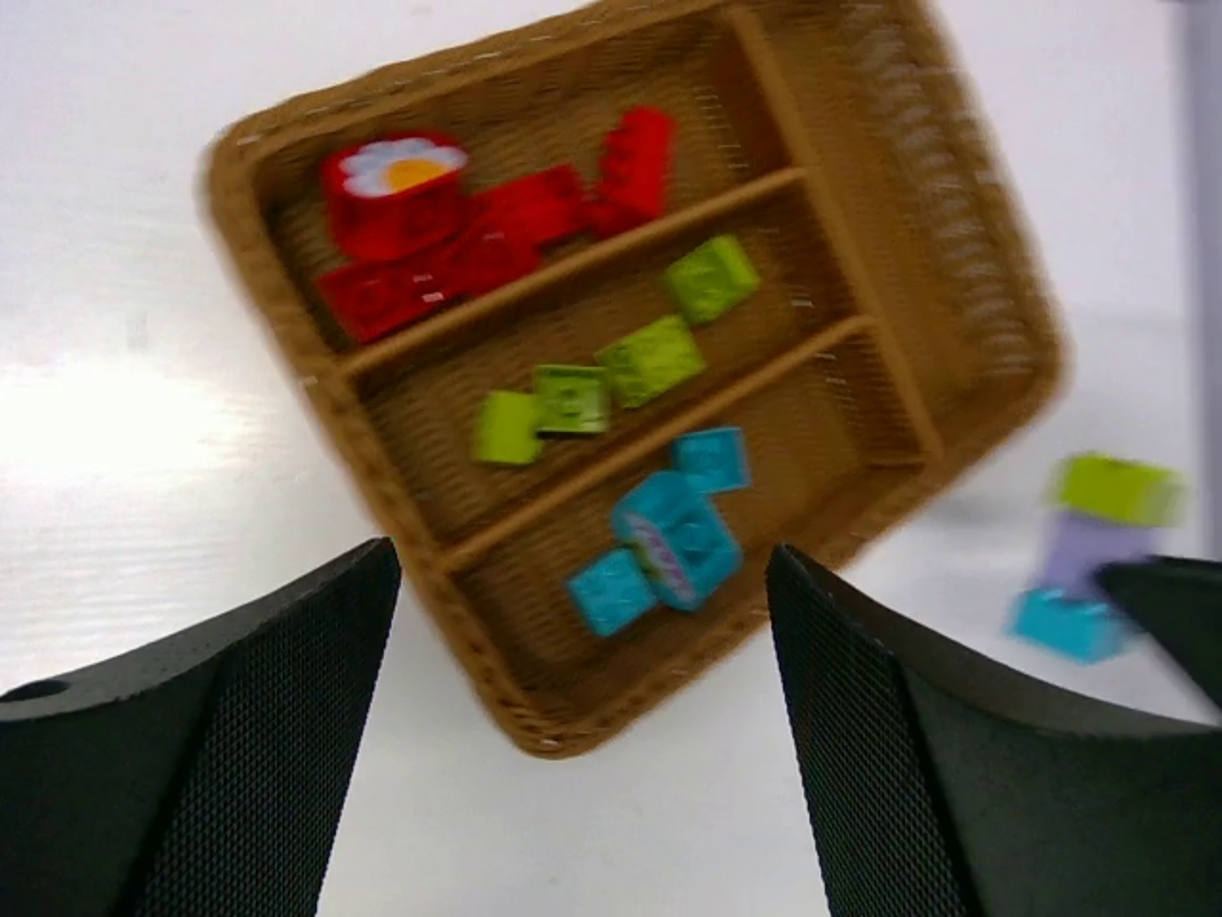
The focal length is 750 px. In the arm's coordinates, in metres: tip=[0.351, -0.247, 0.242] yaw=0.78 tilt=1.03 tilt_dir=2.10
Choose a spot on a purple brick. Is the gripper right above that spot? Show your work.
Purple brick: pixel (1089, 543)
Going straight down, the gripper lands at: (435, 543)
Offset right in the image: about 0.242 m
Offset up in the image: about 0.004 m
Image right, in the arm's axes = (cos(yaw), sin(yaw)) = (cos(0.78), sin(0.78)) = (0.711, 0.703)
Image up, in the arm's axes = (-sin(yaw), cos(yaw)) = (-0.703, 0.711)
Move = offset right * image right + offset up * image up = 0.242 * (0.711, 0.703) + 0.004 * (-0.703, 0.711) = (0.169, 0.173) m
New position = tip + move = (0.351, -0.247) + (0.169, 0.173) = (0.520, -0.074) m
Length of the move = sqrt(0.169^2 + 0.173^2) = 0.242 m
Lined up (within 0.02 m)? 0.242 >= 0.02, so no
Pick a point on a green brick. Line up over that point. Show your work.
Green brick: pixel (711, 277)
Going straight down, the gripper lands at: (435, 543)
Offset right in the image: about 0.142 m
Offset up in the image: about 0.141 m
Image right, in the arm's axes = (cos(yaw), sin(yaw)) = (cos(0.78), sin(0.78)) = (0.711, 0.703)
Image up, in the arm's axes = (-sin(yaw), cos(yaw)) = (-0.703, 0.711)
Move = offset right * image right + offset up * image up = 0.142 * (0.711, 0.703) + 0.141 * (-0.703, 0.711) = (0.002, 0.200) m
New position = tip + move = (0.351, -0.247) + (0.002, 0.200) = (0.353, -0.047) m
Length of the move = sqrt(0.002^2 + 0.200^2) = 0.200 m
Already lined up (within 0.02 m)? 0.200 >= 0.02, so no
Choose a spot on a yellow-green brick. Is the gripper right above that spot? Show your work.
Yellow-green brick: pixel (1110, 488)
Going straight down, the gripper lands at: (435, 543)
Offset right in the image: about 0.244 m
Offset up in the image: about 0.026 m
Image right, in the arm's axes = (cos(yaw), sin(yaw)) = (cos(0.78), sin(0.78)) = (0.711, 0.703)
Image up, in the arm's axes = (-sin(yaw), cos(yaw)) = (-0.703, 0.711)
Move = offset right * image right + offset up * image up = 0.244 * (0.711, 0.703) + 0.026 * (-0.703, 0.711) = (0.155, 0.190) m
New position = tip + move = (0.351, -0.247) + (0.155, 0.190) = (0.506, -0.057) m
Length of the move = sqrt(0.155^2 + 0.190^2) = 0.245 m
Lined up (within 0.02 m)? 0.245 >= 0.02, so no
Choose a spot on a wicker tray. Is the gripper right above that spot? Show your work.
Wicker tray: pixel (892, 348)
Going straight down, the gripper lands at: (435, 543)
Offset right in the image: about 0.237 m
Offset up in the image: about 0.107 m
Image right, in the arm's axes = (cos(yaw), sin(yaw)) = (cos(0.78), sin(0.78)) = (0.711, 0.703)
Image up, in the arm's axes = (-sin(yaw), cos(yaw)) = (-0.703, 0.711)
Move = offset right * image right + offset up * image up = 0.237 * (0.711, 0.703) + 0.107 * (-0.703, 0.711) = (0.093, 0.243) m
New position = tip + move = (0.351, -0.247) + (0.093, 0.243) = (0.444, -0.004) m
Length of the move = sqrt(0.093^2 + 0.243^2) = 0.260 m
Lined up (within 0.02 m)? 0.260 >= 0.02, so no
